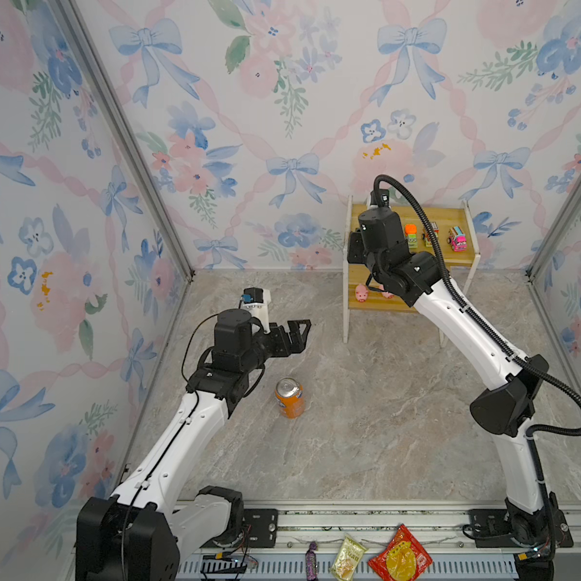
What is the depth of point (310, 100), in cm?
85.6
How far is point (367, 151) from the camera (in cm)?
95.1
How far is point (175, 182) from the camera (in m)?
1.009
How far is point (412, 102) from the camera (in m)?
0.862
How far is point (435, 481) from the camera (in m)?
0.820
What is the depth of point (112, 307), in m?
0.875
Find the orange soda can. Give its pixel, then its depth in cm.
(289, 393), 83.2 cm
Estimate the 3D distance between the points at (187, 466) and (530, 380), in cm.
51.7
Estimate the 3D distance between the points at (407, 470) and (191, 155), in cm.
95.8
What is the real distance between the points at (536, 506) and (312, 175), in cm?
90.9
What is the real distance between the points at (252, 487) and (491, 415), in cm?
55.2
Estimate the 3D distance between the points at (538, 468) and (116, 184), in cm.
109.2
